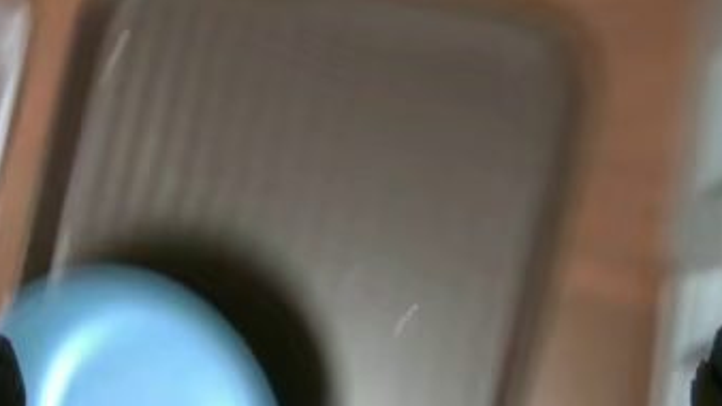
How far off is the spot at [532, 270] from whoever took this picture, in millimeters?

Looks like 371 mm.

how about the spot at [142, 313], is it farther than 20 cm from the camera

Yes

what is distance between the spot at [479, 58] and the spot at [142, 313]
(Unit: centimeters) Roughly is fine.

Close to 24 cm.

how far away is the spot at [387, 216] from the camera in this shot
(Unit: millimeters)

Somewhere near 388 mm.

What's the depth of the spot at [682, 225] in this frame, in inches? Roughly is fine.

14 in or so.

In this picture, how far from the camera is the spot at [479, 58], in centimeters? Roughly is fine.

The depth is 38 cm.

